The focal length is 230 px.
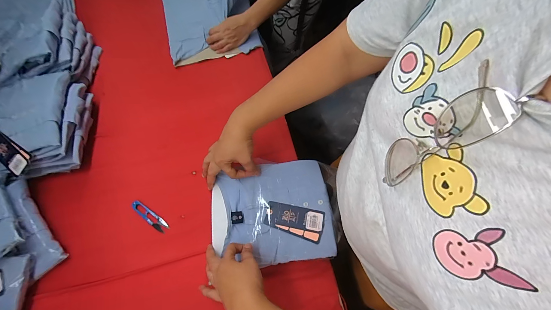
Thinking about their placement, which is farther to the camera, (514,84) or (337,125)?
(337,125)

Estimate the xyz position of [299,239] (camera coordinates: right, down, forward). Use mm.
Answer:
(49, 172, 471)

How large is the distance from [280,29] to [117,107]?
2.349ft

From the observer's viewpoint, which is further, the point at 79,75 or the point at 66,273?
the point at 79,75

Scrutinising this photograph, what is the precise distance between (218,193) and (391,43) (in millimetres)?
434

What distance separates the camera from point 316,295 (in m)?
0.470

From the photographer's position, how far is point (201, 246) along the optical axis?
506mm

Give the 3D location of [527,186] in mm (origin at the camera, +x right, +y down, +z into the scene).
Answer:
(165, 21, 152)

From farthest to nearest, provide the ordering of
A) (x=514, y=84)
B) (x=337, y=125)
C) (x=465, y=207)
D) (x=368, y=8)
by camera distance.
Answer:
(x=337, y=125)
(x=368, y=8)
(x=465, y=207)
(x=514, y=84)

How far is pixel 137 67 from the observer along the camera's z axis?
71.6 cm

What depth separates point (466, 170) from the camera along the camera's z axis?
190 millimetres

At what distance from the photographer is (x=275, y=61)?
1.123 m

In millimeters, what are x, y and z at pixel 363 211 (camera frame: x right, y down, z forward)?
(124, 80, 330)

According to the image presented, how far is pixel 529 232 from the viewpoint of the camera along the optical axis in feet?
0.491

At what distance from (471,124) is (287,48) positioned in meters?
1.017

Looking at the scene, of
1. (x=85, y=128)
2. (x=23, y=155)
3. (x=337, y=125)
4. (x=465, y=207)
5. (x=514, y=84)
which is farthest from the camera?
(x=337, y=125)

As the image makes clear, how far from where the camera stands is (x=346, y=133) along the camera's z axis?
1137mm

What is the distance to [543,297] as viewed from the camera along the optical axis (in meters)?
0.145

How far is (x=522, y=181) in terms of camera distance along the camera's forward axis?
0.508 feet

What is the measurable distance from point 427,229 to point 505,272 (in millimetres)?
54

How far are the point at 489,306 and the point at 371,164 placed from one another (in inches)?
7.42

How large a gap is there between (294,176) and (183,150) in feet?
1.000

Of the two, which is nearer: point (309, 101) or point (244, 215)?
point (309, 101)
